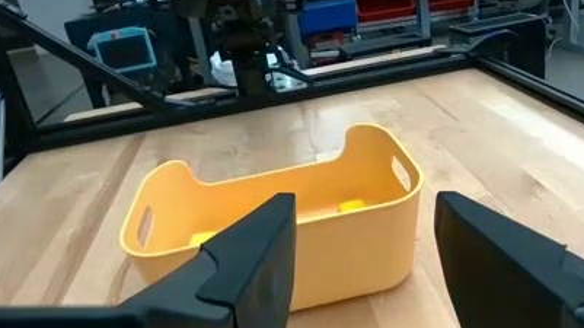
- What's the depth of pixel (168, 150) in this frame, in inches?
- 25.5in
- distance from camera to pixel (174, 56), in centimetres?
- 281.5cm
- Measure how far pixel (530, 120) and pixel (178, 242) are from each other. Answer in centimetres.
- 41.4cm
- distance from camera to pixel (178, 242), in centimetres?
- 39.9cm
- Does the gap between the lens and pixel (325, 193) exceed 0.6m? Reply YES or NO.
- NO
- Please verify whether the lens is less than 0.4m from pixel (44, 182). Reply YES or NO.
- NO
